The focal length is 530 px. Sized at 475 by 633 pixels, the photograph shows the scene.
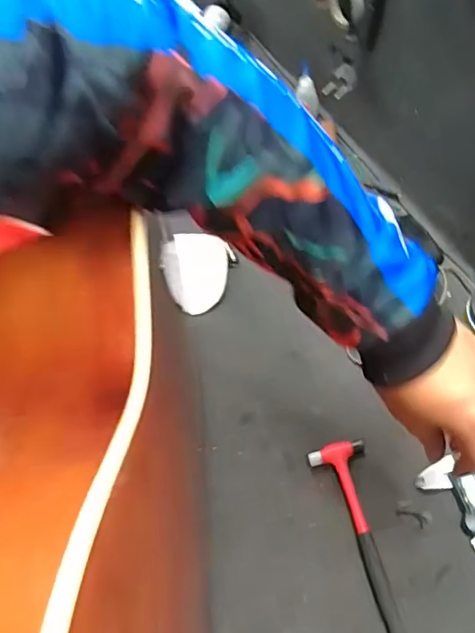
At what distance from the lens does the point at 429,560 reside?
47.0 centimetres

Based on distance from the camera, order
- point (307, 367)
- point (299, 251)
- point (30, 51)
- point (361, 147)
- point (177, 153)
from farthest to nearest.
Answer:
point (361, 147) → point (307, 367) → point (299, 251) → point (177, 153) → point (30, 51)

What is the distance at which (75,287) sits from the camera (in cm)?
29.6

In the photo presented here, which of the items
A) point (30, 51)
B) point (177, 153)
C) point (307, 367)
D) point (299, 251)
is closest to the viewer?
point (30, 51)

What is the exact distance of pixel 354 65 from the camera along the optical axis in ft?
1.968

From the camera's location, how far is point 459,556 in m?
0.466

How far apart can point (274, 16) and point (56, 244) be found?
81.1 cm

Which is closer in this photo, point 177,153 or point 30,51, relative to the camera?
point 30,51

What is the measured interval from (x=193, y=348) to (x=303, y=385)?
127 mm

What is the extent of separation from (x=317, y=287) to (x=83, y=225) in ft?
0.442

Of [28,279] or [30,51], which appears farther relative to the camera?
[28,279]

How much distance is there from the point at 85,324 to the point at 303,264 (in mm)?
122

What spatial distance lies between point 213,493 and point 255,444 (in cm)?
6.1

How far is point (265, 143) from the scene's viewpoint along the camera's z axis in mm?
257

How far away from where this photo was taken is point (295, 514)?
50.8 cm

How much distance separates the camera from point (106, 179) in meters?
0.269

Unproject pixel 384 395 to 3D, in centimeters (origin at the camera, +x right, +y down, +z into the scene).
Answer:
(10.2, 5.1, 34.7)

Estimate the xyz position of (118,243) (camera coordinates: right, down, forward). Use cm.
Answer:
(-6.1, -4.2, 29.6)

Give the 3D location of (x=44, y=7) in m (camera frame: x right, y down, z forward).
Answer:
(-0.072, -0.120, 0.208)

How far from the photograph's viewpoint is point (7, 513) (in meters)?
0.221

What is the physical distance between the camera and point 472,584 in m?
0.452

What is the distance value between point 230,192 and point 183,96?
0.179ft

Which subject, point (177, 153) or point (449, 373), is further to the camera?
point (449, 373)
